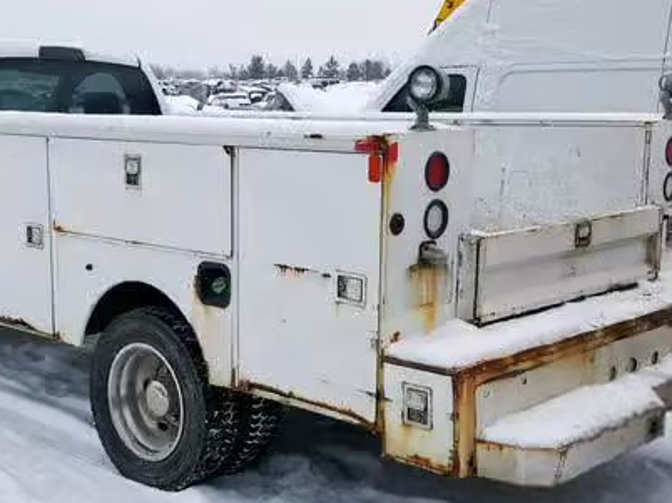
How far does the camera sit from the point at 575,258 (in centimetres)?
422

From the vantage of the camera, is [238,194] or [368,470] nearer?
[238,194]

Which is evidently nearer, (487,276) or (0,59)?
(487,276)

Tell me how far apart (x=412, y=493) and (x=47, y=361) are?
292 cm

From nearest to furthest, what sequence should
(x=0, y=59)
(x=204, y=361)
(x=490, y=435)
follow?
(x=490, y=435) → (x=204, y=361) → (x=0, y=59)

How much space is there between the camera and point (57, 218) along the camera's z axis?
4.68 metres

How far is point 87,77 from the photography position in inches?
258

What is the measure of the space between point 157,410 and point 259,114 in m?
1.47

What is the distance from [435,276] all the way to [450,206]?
26 cm

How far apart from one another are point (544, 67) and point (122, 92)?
2791mm

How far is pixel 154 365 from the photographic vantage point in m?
4.50

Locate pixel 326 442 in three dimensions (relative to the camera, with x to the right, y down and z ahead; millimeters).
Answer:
(-48, 959, 5150)

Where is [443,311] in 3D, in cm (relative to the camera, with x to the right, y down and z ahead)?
(38, 21, 365)

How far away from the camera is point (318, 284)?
3.65 meters

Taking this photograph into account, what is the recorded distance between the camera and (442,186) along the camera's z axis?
11.9ft

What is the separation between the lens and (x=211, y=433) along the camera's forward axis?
424 cm

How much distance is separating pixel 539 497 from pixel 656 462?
76 centimetres

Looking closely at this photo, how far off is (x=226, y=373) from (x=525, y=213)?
205 centimetres

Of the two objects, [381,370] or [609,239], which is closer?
[381,370]

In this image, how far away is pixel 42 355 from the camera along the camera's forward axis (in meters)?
6.58

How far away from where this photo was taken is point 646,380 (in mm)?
4099

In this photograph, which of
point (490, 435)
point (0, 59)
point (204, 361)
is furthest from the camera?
point (0, 59)

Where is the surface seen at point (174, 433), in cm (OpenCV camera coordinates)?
(-72, 81, 449)
